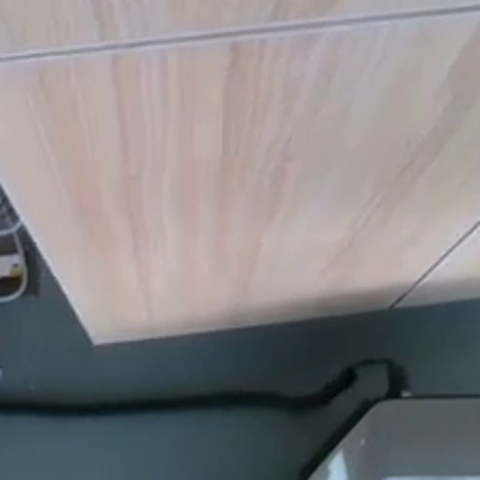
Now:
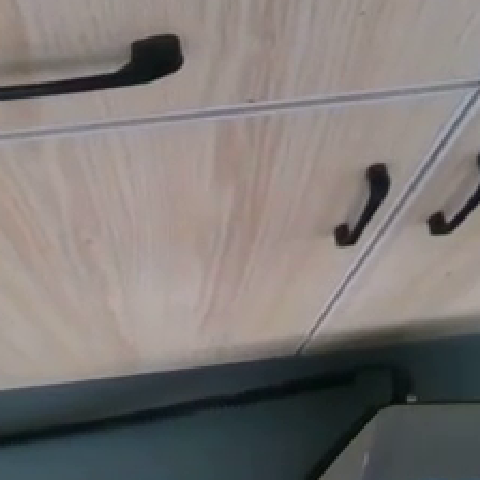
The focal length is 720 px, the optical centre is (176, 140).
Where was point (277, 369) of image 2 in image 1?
[369, 323]
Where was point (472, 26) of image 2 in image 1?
out of view
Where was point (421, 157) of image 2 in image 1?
out of view
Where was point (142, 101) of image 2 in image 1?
out of view
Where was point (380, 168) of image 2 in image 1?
out of view
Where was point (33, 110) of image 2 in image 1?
out of view
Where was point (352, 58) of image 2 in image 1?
out of view
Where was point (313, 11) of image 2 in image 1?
out of view
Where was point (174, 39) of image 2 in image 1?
out of view
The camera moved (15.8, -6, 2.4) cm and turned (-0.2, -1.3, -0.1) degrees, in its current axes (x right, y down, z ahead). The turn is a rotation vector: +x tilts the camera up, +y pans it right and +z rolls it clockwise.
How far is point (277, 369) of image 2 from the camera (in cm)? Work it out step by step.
In image 1: (369, 323)
Lens distortion: small
Without the rotation = (369, 323) rotated by (0.2, 1.3, 0.1) degrees = (386, 322)
Shift in x = 386 - 277 = 109 px
Pixels from centre = 386 - 176 = 210 px
Depth = (focal length * move right - pixels from centre * move ahead) / shift = (720 * 15.8 - 210 * 2.4) / 109 = (11376 - 504) / 109 = 10872 / 109 = 99.7 cm
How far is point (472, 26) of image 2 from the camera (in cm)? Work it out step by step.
In image 1: out of view, so can't triangulate
Estimated depth ~ 32.5 cm
